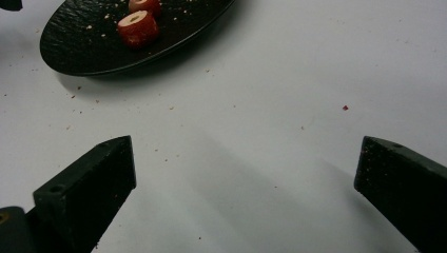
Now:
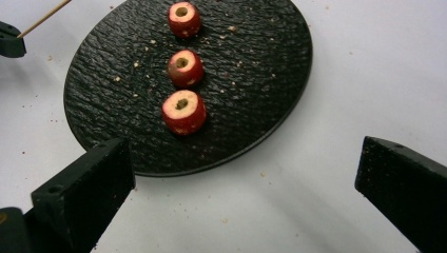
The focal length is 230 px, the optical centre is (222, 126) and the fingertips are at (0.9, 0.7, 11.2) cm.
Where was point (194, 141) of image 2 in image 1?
[146, 50]
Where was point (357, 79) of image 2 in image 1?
out of view
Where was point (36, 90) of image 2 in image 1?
[22, 52]
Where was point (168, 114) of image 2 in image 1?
[121, 25]
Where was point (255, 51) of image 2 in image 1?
out of view
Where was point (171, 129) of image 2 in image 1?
[125, 40]
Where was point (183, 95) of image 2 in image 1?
[135, 14]
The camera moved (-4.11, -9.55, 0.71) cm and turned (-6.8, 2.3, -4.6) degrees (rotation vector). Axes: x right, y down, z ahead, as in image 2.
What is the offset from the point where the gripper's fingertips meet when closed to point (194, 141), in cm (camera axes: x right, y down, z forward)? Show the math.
Match in image 1: (146, 50)
Lens distortion: small
Corrected for the turn = (146, 50) rotated by (6.8, -2.3, 4.6) degrees = (139, 10)
Shift in y = 10 − 141 = -131 px
Pixels from centre = 10 − 126 = -116 px
Depth = (focal length × move down − pixels from centre × move ahead) / shift = (230 × (-9.55) − (-116) × 0.71) / (-131) = (-2196.5 − (-82.36)) / (-131) = -2114.14 / (-131) = 16.1 cm
Right of the camera = (x − centre x) × depth / focal length = (194 − 222) × 16.1 / 230 = -2.0 cm
Down from the camera = (y − centre y) × depth / focal length = (141 − 126) × 16.1 / 230 = 1.1 cm
From the fingertips = (right, down, depth) − fingertips = (-2.0, 1.1, 16.1) − (0.9, 0.7, 11.2) = (-2.9, 0.4, 4.9) cm
Is that point where the fingertips would close? no
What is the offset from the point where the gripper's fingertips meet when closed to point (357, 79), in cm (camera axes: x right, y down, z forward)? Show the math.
Match in image 1: out of view, so can't triangulate
Estimated depth ≈ 17.7 cm
Right of the camera = (x − centre x) × depth / focal length = (357 − 222) × 17.7 / 230 = 10.4 cm
Down from the camera = (y − centre y) × depth / focal length = (79 − 126) × 17.7 / 230 = -3.6 cm
From the fingertips = (right, down, depth) − fingertips = (10.4, -3.6, 17.7) − (0.9, 0.7, 11.2) = (9.5, -4.3, 6.5) cm
Is that point where the fingertips would close? no
